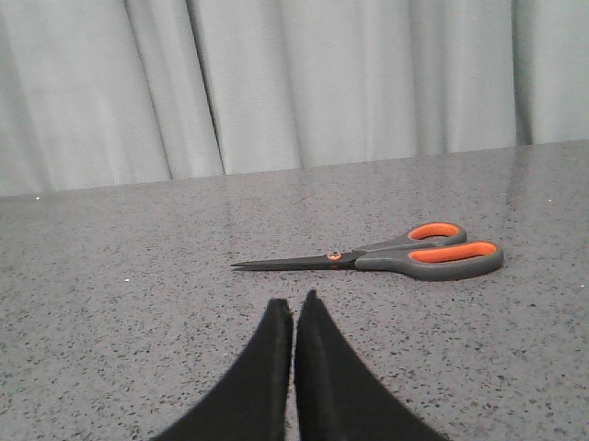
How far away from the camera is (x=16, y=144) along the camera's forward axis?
1.913 feet

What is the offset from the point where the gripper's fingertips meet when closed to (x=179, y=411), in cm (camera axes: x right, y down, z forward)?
(-5.7, 7.1, 11.1)

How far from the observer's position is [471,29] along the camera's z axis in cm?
55.3

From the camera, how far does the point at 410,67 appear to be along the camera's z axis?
57.4 centimetres

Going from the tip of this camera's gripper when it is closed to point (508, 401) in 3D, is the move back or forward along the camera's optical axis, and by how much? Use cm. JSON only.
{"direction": "forward", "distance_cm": 9.9}

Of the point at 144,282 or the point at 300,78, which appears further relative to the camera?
the point at 300,78

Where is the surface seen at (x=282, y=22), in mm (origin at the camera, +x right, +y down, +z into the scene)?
(-17, -225, 570)

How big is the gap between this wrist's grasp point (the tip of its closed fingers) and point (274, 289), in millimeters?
213

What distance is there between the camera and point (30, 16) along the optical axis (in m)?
0.53

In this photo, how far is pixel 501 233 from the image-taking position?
1.247 ft

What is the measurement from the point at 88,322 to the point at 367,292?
0.626 feet

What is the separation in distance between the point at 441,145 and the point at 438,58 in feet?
0.38

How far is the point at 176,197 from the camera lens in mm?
544

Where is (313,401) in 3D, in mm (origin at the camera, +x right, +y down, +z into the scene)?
(3, 34, 78)

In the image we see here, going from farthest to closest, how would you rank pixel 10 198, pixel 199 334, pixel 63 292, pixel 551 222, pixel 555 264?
1. pixel 10 198
2. pixel 551 222
3. pixel 63 292
4. pixel 555 264
5. pixel 199 334

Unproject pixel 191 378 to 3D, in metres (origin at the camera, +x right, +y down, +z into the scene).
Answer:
(-0.056, 0.096, 0.248)

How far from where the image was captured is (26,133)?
0.58m

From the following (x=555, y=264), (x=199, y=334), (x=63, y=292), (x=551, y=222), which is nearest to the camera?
(x=199, y=334)

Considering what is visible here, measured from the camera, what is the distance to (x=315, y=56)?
584 mm

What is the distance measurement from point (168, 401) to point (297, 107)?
1.456 ft

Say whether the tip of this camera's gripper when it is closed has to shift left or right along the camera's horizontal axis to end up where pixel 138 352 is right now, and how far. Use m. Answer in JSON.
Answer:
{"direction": "left", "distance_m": 0.094}

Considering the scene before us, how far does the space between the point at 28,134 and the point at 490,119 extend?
598 millimetres

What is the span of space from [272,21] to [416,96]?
0.682ft

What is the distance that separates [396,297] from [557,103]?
1.445 ft

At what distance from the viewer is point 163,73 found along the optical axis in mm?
568

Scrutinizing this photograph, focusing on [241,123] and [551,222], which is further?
[241,123]
